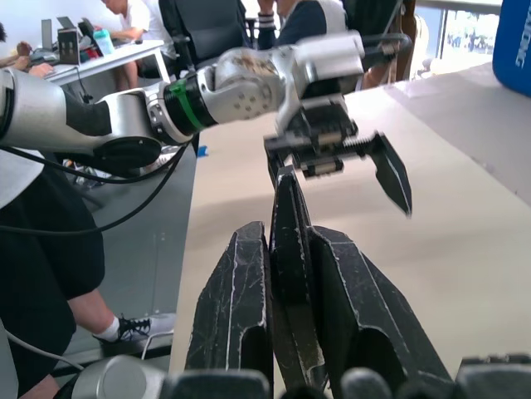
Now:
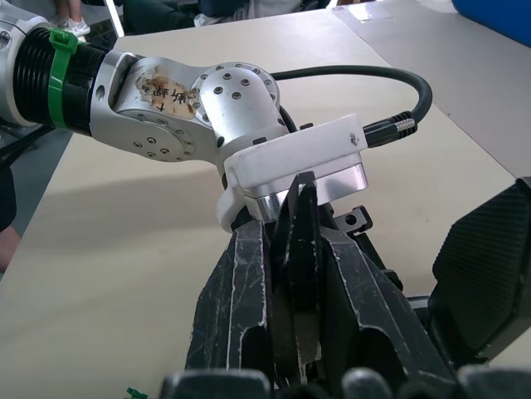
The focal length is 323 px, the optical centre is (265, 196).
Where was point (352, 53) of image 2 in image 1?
[411, 132]
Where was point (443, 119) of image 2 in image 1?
[507, 196]
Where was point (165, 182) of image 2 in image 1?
hidden
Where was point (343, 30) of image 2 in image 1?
[397, 108]
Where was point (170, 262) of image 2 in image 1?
hidden
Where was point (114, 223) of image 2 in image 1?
hidden
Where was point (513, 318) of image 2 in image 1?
on the gripper
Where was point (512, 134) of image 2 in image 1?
out of view
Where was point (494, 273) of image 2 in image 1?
on the gripper
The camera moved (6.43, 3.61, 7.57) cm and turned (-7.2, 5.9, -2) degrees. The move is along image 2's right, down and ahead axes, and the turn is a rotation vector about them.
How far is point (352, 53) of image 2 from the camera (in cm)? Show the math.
Same point in image 1: (411, 132)
Lens distortion: small
With the camera's turn undone = (411, 132) rotated by (7.2, -5.9, 2) degrees = (379, 97)
Shift in y = 97 - 53 = 44 px
Pixels from centre = 97 - 196 = -99 px
Depth = (focal length * move down - pixels from centre * move ahead) / shift = (323 * 3.61 - (-99) * 7.57) / 44 = (1166.03 - (-749.43)) / 44 = 1915.46 / 44 = 43.5 cm
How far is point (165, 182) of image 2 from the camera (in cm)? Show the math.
Same point in image 1: hidden, so can't triangulate
Depth: about 27.4 cm
